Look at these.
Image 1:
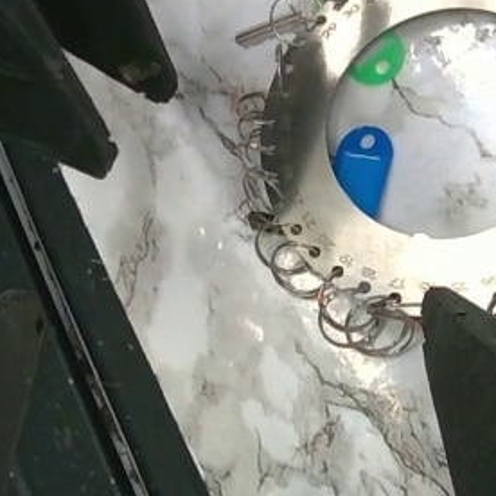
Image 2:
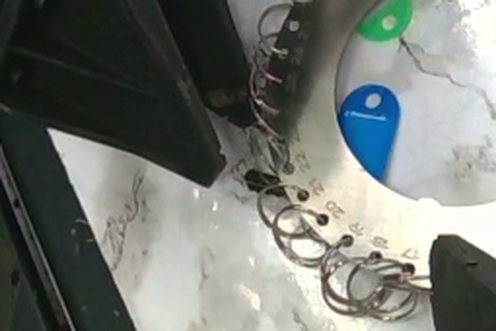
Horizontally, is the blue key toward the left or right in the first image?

right

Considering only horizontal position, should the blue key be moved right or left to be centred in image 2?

left

